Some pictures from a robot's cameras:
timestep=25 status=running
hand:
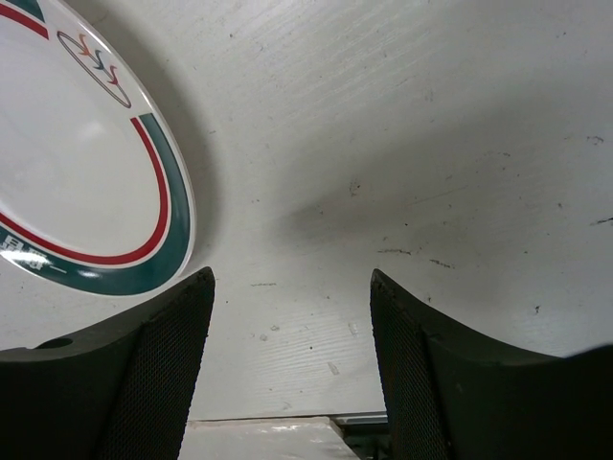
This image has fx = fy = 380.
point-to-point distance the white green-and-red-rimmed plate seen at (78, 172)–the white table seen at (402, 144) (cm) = 16
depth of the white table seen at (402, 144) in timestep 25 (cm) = 15
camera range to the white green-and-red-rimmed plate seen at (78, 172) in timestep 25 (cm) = 19
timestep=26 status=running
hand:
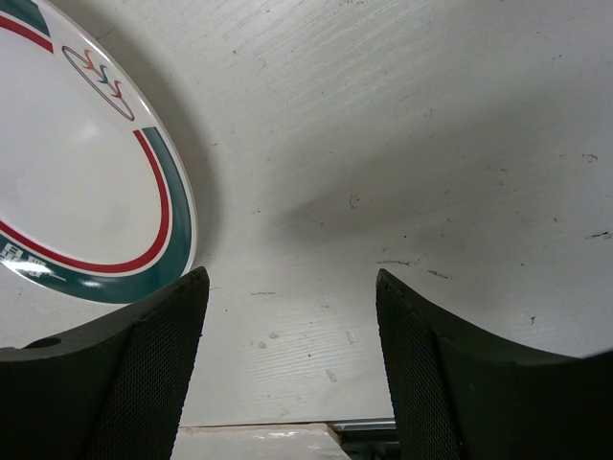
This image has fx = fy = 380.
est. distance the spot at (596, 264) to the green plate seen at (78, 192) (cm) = 25
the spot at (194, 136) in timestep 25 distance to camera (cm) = 17
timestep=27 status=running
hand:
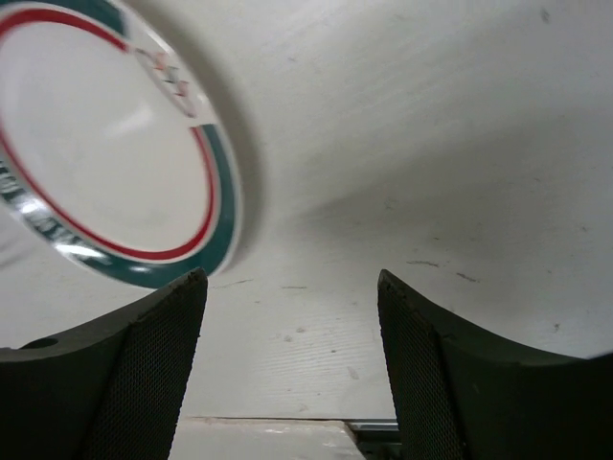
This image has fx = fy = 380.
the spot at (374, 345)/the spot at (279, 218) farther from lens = spot at (374, 345)
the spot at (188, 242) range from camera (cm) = 22
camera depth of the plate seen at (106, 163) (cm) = 21
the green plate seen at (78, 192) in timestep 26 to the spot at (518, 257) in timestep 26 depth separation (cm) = 3
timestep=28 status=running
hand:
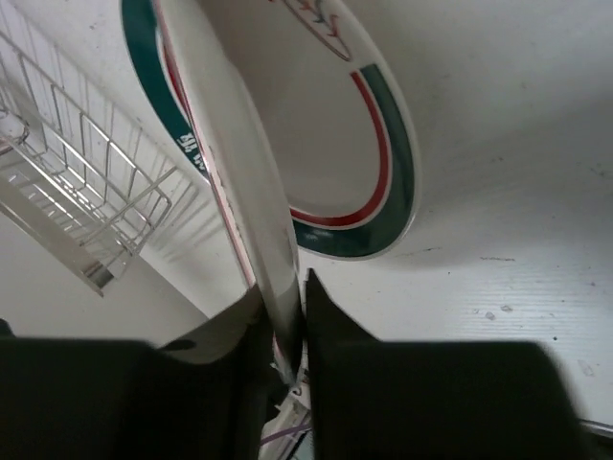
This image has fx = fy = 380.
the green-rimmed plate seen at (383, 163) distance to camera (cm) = 17
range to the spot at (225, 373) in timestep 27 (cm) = 32
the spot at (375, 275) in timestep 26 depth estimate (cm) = 19
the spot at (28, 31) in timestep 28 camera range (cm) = 31
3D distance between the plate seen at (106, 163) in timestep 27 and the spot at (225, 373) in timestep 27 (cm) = 20
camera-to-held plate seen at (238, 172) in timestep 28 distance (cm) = 11
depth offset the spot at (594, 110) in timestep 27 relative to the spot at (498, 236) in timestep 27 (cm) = -4
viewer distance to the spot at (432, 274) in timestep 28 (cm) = 22
